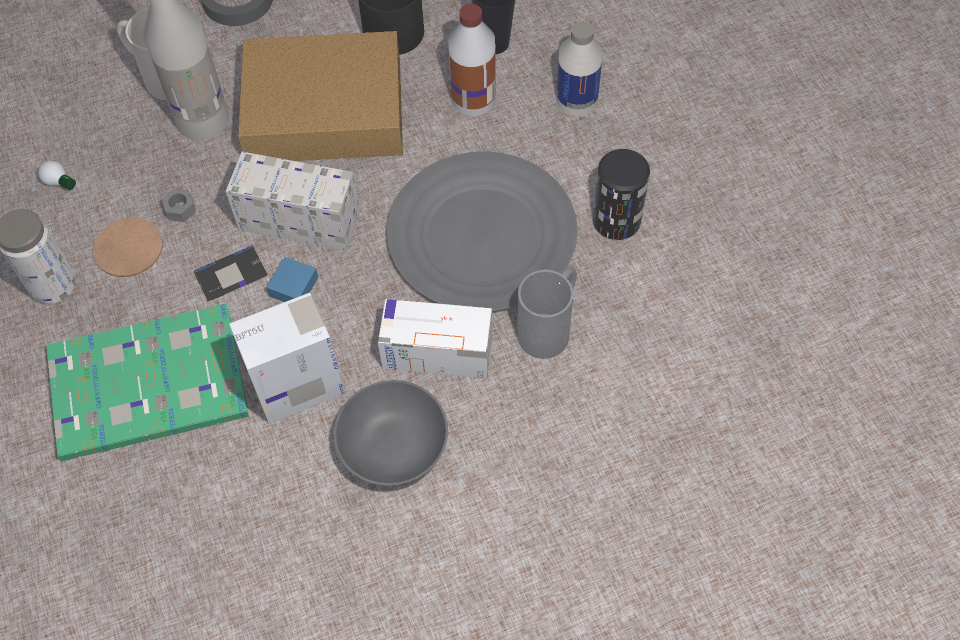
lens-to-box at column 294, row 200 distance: 1.59 m
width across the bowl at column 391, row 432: 0.14 m
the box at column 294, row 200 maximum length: 0.18 m
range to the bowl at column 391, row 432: 1.53 m
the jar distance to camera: 1.54 m
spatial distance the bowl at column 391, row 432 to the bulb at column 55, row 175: 0.61 m
